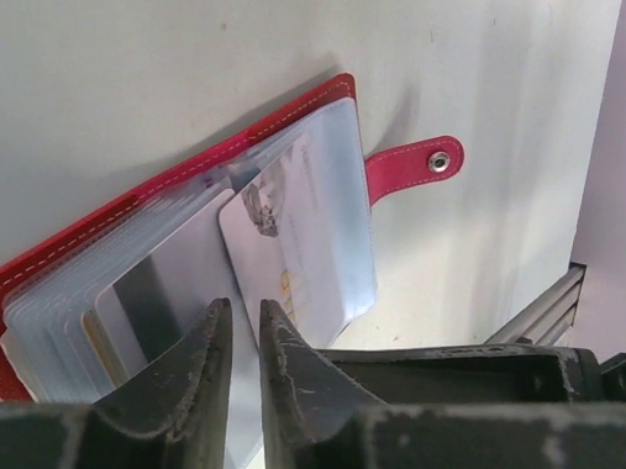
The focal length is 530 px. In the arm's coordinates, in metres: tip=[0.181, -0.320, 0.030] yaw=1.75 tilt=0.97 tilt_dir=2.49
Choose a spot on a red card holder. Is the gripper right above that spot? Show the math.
Red card holder: at (420, 163)
Going straight down, the gripper lands at: (182, 289)
Offset right in the image ≈ 0.127 m
Offset up in the image ≈ 0.028 m
Image right, in the arm's axes = (cos(yaw), sin(yaw)) = (cos(1.75), sin(1.75)) = (-0.178, 0.984)
Image up, in the arm's axes = (-sin(yaw), cos(yaw)) = (-0.984, -0.178)
Move = offset right * image right + offset up * image up = 0.127 * (-0.178, 0.984) + 0.028 * (-0.984, -0.178) = (-0.050, 0.120) m
Target = tip + move = (0.181, -0.320) + (-0.050, 0.120) = (0.131, -0.200) m
Distance to move = sqrt((-0.050)^2 + 0.120^2) = 0.130 m
Lined up (within 0.02 m)? 0.130 >= 0.02, so no
